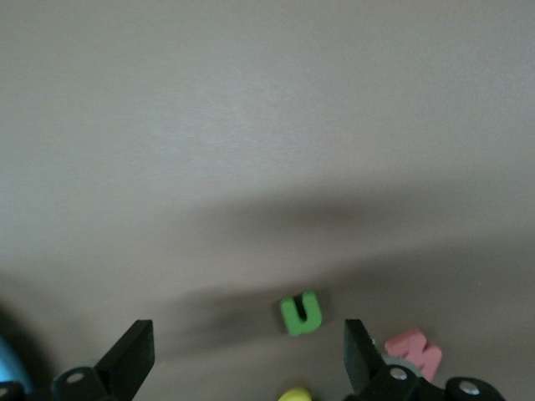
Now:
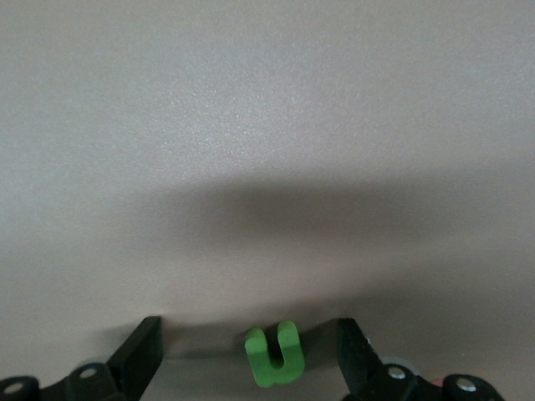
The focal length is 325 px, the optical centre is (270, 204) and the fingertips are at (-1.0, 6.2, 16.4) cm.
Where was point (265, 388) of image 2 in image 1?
[295, 337]
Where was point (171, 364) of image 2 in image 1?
[224, 323]
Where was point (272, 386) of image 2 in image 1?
[299, 335]
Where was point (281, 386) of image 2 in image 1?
[306, 335]
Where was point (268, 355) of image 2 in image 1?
[297, 313]
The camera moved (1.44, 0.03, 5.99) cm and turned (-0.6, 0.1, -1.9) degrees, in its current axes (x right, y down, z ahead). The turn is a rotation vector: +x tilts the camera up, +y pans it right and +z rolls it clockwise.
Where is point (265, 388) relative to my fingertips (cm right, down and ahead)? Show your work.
Same point in image 1: (295, 337)
Lens distortion: small
Without the rotation = (295, 337) rotated by (0.6, -0.1, 1.9) degrees = (290, 334)
Disparity in y = 334 − 388 = -54 px
Pixels from centre = 334 − 204 = 130 px
Depth = (focal length × move down − pixels from centre × move ahead) ÷ disparity = (325 × 0.03 − 130 × 5.99) ÷ (-54) = (9.75 − 778.7) ÷ (-54) = -768.95 ÷ (-54) = 14.2 cm
Right of the camera ≈ -0.2 cm
Down from the camera ≈ 8.2 cm
Offset = (right, down, depth) − fingertips = (-0.2, 8.2, 14.2) − (-1.0, 6.2, 16.4) = (0.8, 2.0, -2.2) cm
Between the fingers? maybe
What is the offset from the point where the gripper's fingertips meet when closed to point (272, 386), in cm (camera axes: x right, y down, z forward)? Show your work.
Same point in image 1: (299, 335)
Lens distortion: small
Without the rotation = (299, 335) rotated by (0.6, -0.1, 1.9) degrees = (294, 332)
Disparity in y = 332 − 386 = -54 px
Pixels from centre = 332 − 204 = 128 px
Depth = (focal length × move down − pixels from centre × move ahead) ÷ disparity = (325 × 0.03 − 128 × 5.99) ÷ (-54) = (9.75 − 766.72) ÷ (-54) = -756.97 ÷ (-54) = 14.0 cm
Right of the camera = (x − centre x) × depth ÷ focal length = (272 − 270) × 14.0 ÷ 325 = 0.1 cm
Down from the camera = (y − centre y) × depth ÷ focal length = (386 − 204) × 14.0 ÷ 325 = 7.8 cm
Offset = (right, down, depth) − fingertips = (0.1, 7.8, 14.0) − (-1.0, 6.2, 16.4) = (1.1, 1.6, -2.4) cm
Between the fingers? maybe
